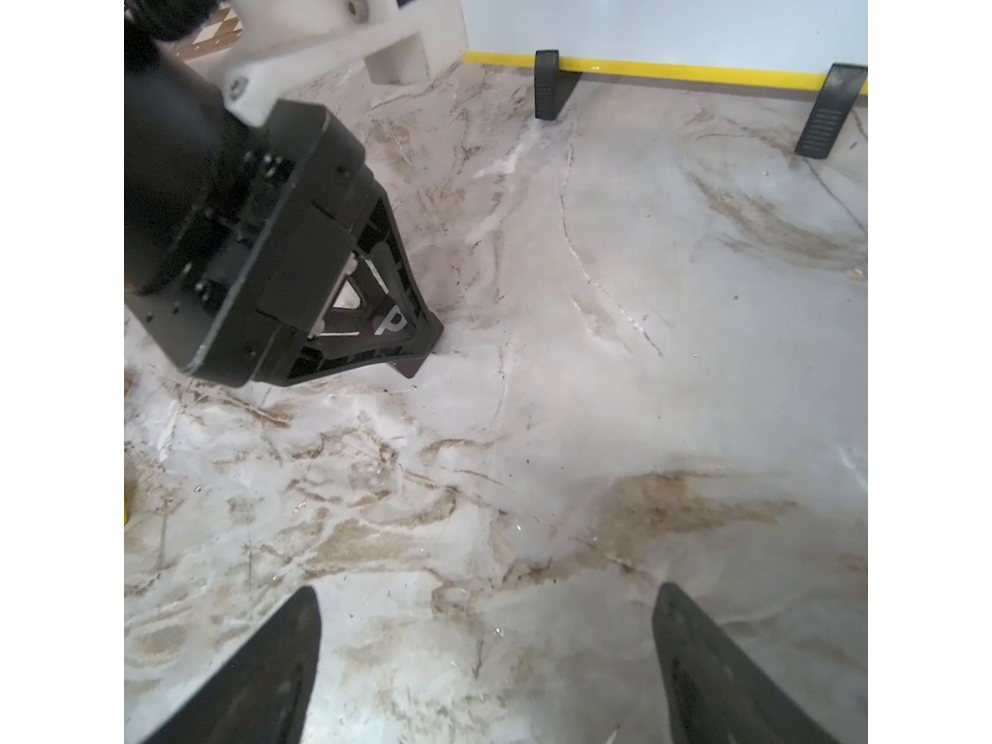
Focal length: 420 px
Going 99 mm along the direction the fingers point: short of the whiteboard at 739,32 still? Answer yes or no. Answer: Yes.
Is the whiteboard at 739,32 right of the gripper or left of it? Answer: right
